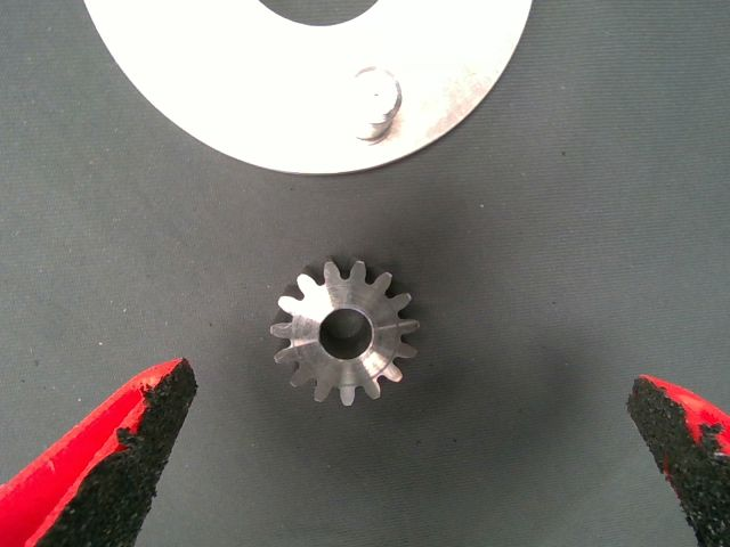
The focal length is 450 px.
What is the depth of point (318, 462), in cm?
15.2
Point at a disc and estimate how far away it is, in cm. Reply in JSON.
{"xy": [259, 84], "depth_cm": 13.2}
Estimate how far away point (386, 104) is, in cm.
11.0
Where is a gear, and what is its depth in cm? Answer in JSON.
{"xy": [346, 329], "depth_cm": 14.0}
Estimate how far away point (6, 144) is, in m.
0.13
